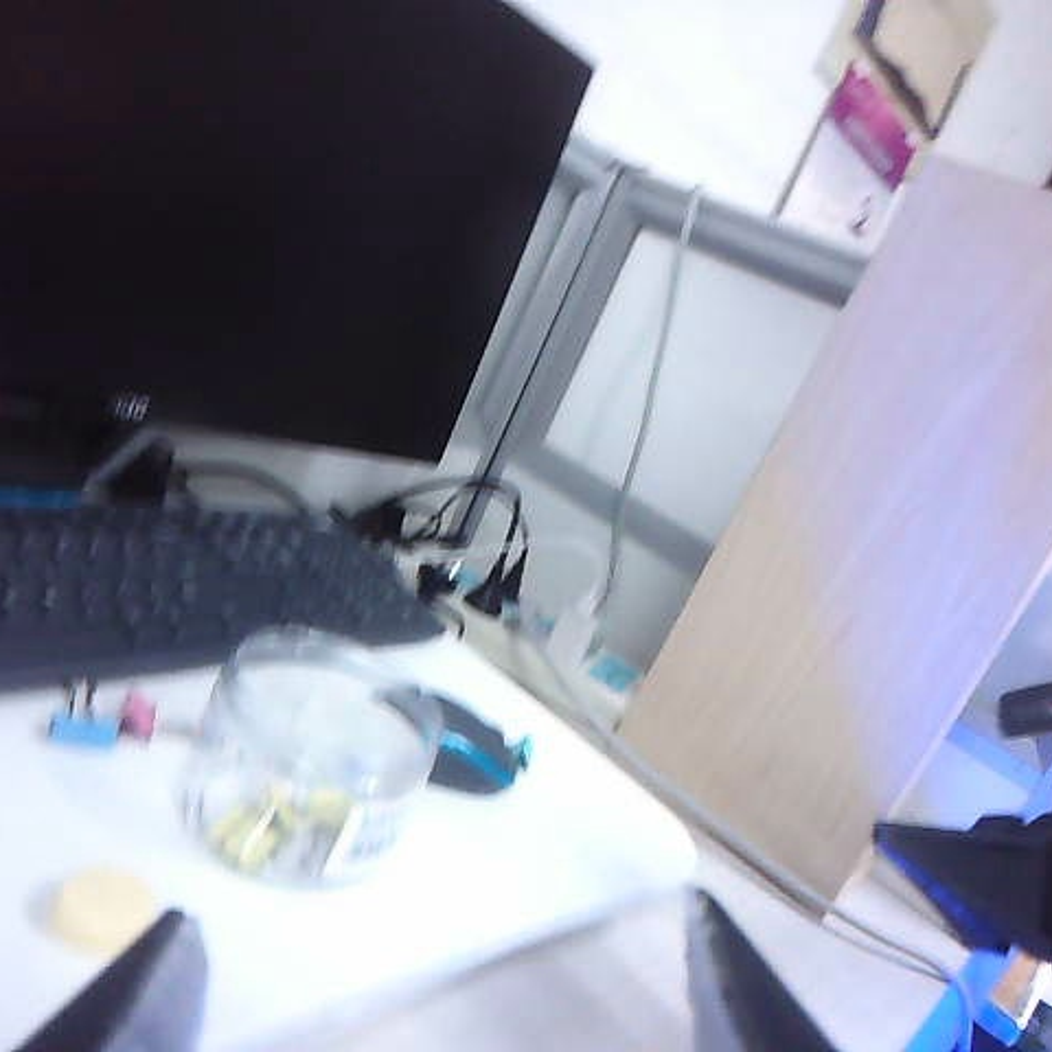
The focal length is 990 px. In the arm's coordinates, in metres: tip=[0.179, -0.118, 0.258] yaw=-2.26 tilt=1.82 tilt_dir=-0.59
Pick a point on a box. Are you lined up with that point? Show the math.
Box: at (305, 757)
Where the gripper would land if lowered vertically: below the picture
Gap right in the picture: about -0.029 m
Gap up in the picture: about 0.271 m
Picture right, in the arm's axes = (cos(yaw), sin(yaw)) = (cos(-2.26), sin(-2.26)) = (-0.636, -0.772)
Picture up, in the arm's axes = (-sin(yaw), cos(yaw)) = (0.772, -0.636)
Move = gap right * picture right + gap up * picture up = -0.029 * (-0.636, -0.772) + 0.271 * (0.772, -0.636) = (0.228, -0.150) m
Goal = tip + move = (0.179, -0.118) + (0.228, -0.150) = (0.407, -0.268) m
Length of the move = sqrt(0.228^2 + (-0.150)^2) = 0.273 m
Lined up (within 0.02 m)? 0.273 >= 0.02, so no
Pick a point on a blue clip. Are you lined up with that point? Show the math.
Blue clip: at (84, 728)
Where the gripper would land if lowered vertically: below the picture
Gap right in the picture: about -0.122 m
Gap up in the picture: about 0.312 m
Picture right, in the arm's axes = (cos(yaw), sin(yaw)) = (cos(-2.26), sin(-2.26)) = (-0.636, -0.772)
Picture up, in the arm's axes = (-sin(yaw), cos(yaw)) = (0.772, -0.636)
Move = gap right * picture right + gap up * picture up = -0.122 * (-0.636, -0.772) + 0.312 * (0.772, -0.636) = (0.318, -0.104) m
Goal = tip + move = (0.179, -0.118) + (0.318, -0.104) = (0.497, -0.222) m
Length of the move = sqrt(0.318^2 + (-0.104)^2) = 0.335 m
Lined up (within 0.02 m)? 0.335 >= 0.02, so no
